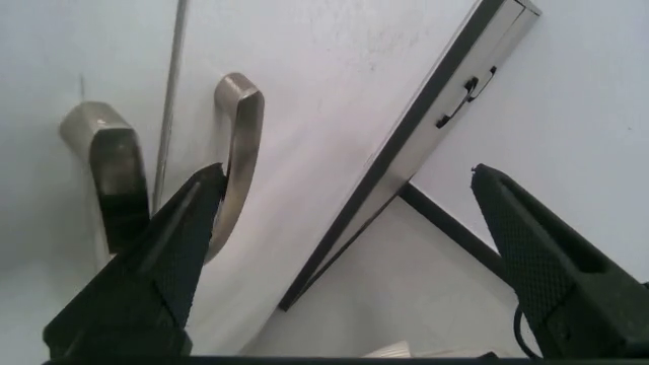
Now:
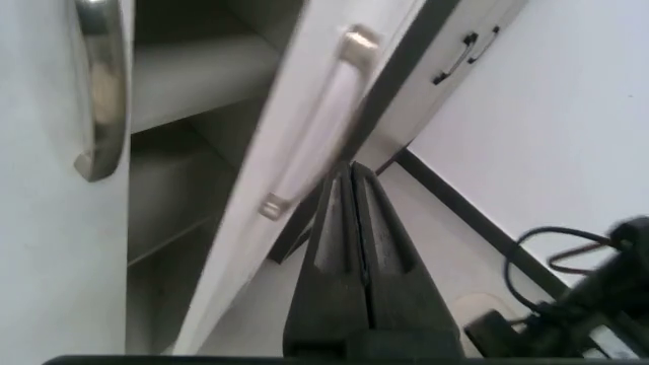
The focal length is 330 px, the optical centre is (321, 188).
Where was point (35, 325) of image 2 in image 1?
out of view
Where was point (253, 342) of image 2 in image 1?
out of view
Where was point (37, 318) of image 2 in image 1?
out of view
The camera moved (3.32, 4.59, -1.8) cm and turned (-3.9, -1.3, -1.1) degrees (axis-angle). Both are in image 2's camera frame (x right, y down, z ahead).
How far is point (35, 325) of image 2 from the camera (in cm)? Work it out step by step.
In image 1: out of view, so can't triangulate
Depth by eye: about 20.0 cm
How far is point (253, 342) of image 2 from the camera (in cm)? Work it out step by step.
In image 1: out of view, so can't triangulate
Depth by eye: about 81.0 cm
